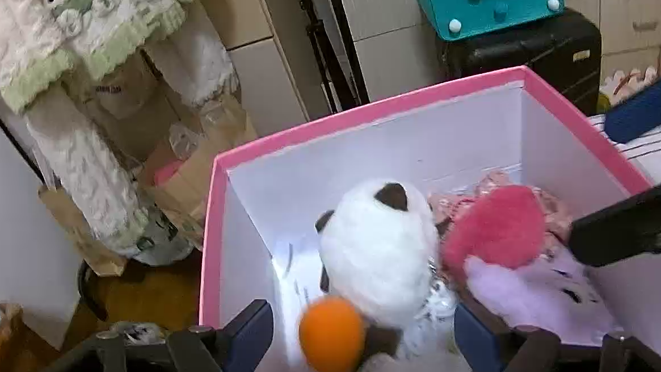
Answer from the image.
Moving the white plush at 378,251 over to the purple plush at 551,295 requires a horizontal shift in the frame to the right.
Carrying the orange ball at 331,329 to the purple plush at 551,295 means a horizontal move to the right in the frame.
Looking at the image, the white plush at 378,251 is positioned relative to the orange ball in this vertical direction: up.
